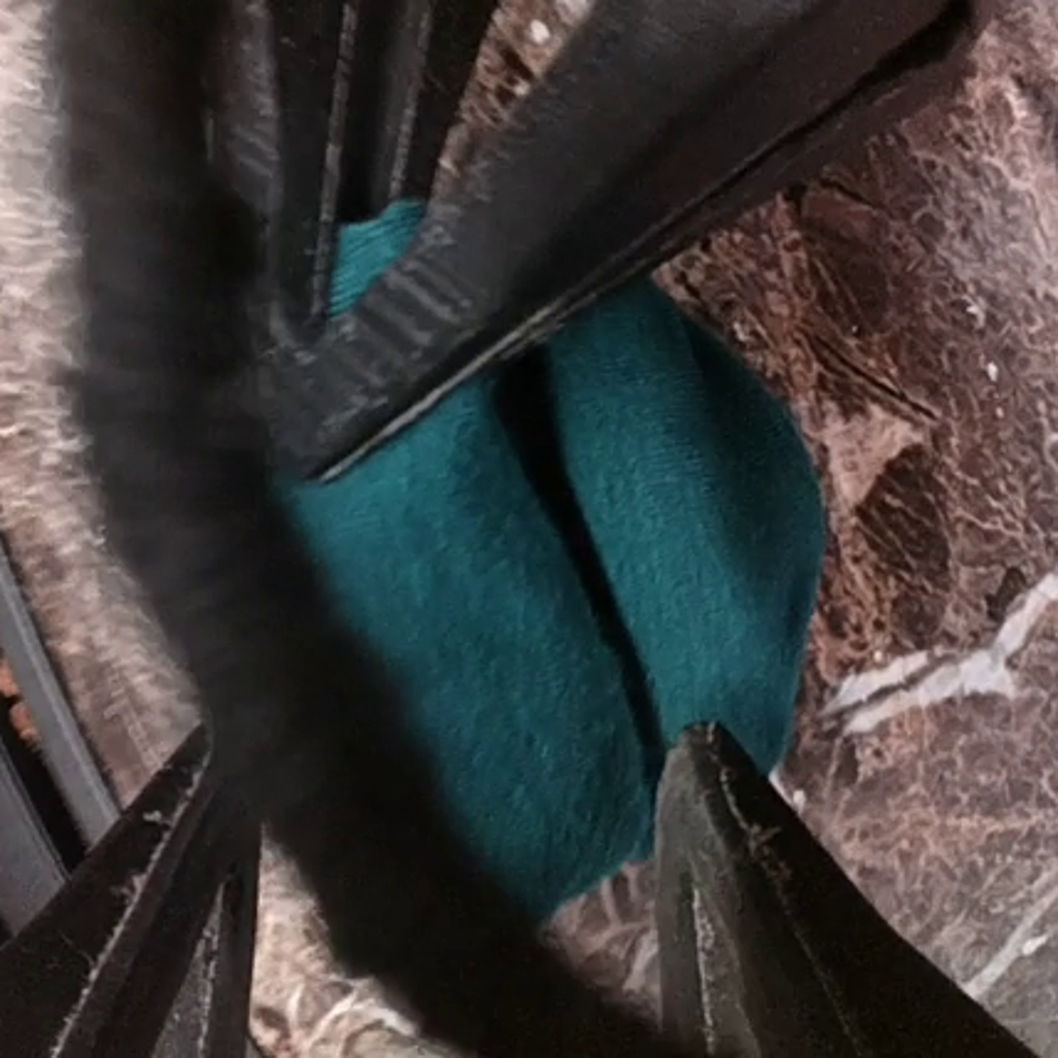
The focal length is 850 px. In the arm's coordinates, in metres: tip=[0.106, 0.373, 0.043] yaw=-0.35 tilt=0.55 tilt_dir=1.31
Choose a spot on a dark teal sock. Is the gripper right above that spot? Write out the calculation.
Dark teal sock: at (441, 550)
Where the gripper would land: (476, 682)
Offset right in the image ≈ -0.005 m
Offset up in the image ≈ 0.019 m
Image right, in the arm's axes = (cos(yaw), sin(yaw)) = (cos(-0.35), sin(-0.35)) = (0.939, -0.343)
Image up, in the arm's axes = (-sin(yaw), cos(yaw)) = (0.343, 0.939)
Move = offset right × image right + offset up × image up = -0.005 × (0.939, -0.343) + 0.019 × (0.343, 0.939) = (0.002, 0.020) m
New position = tip + move = (0.106, 0.373) + (0.002, 0.020) = (0.108, 0.393) m
Distance to move = √(0.002² + 0.020²) = 0.02010 m
Lined up (within 0.02 m)? 0.02010 ≥ 0.02, so no
